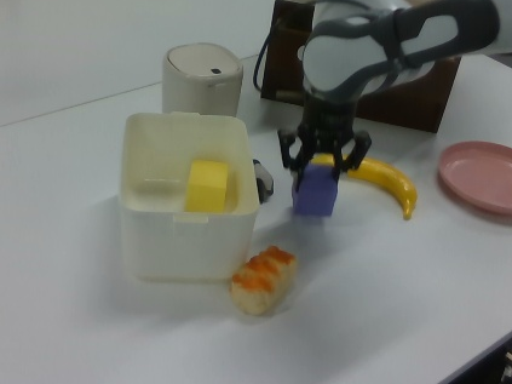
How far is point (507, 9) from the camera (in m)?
0.713
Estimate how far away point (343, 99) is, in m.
0.876
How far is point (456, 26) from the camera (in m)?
0.736
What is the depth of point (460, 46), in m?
0.740
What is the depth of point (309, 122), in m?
1.055
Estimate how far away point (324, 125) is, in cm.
104.0
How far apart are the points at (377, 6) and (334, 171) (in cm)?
29.9
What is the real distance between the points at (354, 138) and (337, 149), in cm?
3.2
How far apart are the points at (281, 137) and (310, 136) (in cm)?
4.2
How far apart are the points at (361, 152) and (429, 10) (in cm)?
37.2
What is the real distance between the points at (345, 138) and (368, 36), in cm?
29.1
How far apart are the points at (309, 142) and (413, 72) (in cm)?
22.2
